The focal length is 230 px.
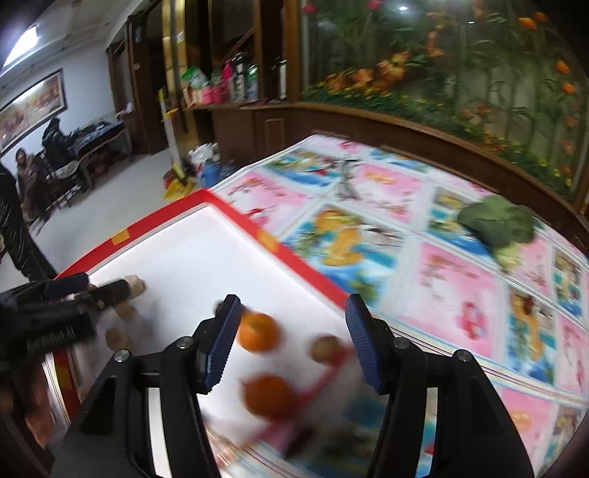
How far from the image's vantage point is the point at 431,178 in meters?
0.33

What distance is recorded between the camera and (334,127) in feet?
3.52

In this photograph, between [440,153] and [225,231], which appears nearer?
[225,231]

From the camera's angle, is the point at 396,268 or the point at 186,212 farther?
the point at 186,212

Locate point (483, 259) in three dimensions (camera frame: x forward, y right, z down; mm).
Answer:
(219, 253, 22)

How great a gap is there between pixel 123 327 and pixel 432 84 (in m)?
1.27

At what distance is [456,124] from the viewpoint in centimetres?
74.3

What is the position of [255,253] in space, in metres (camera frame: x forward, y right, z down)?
(0.228, -0.037, 0.011)

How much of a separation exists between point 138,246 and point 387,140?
1.08m

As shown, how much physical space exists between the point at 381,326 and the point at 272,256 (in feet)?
0.49

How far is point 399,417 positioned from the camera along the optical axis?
4.1 cm

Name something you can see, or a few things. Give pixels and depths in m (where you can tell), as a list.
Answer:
- green leafy vegetable [496,224]
- kiwi [326,349]: 0.141 m

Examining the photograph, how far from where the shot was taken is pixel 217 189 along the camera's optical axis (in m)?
0.32

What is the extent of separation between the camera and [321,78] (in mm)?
1015

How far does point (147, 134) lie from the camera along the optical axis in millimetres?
2573

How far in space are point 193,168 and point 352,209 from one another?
1.85 m

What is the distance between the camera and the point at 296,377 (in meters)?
0.14

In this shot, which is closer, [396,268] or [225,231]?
[396,268]
